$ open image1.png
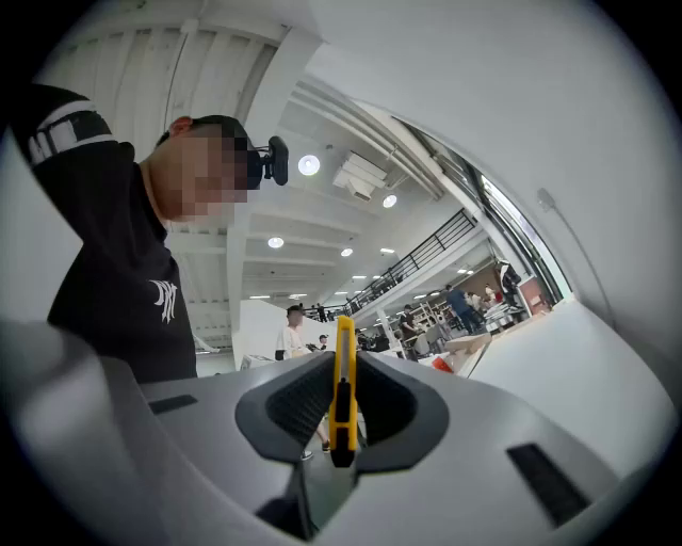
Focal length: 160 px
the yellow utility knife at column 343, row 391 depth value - 0.1 m
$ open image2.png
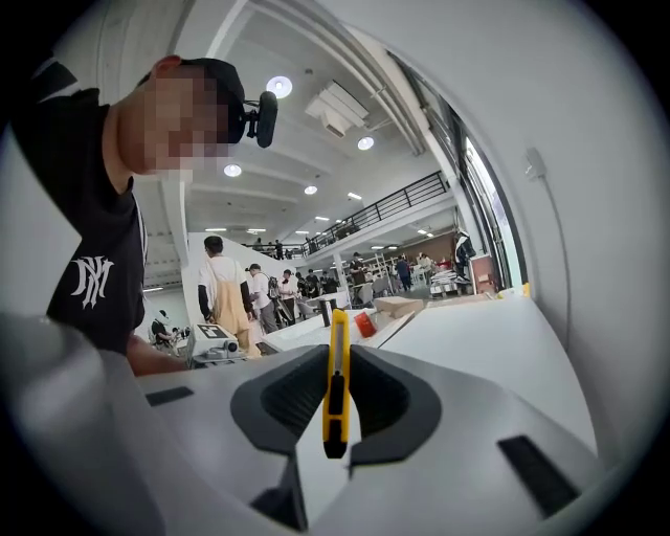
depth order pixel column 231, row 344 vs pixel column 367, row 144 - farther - pixel column 367, row 144
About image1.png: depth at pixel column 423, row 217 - 4.7 m
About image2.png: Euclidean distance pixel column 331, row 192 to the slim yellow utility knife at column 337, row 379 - 5.8 m
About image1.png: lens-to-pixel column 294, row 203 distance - 3.7 m
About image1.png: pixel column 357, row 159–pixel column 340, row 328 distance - 3.8 m
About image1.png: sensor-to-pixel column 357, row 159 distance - 3.0 m
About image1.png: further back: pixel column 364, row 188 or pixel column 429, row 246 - pixel column 429, row 246
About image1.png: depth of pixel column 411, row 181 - 4.1 m
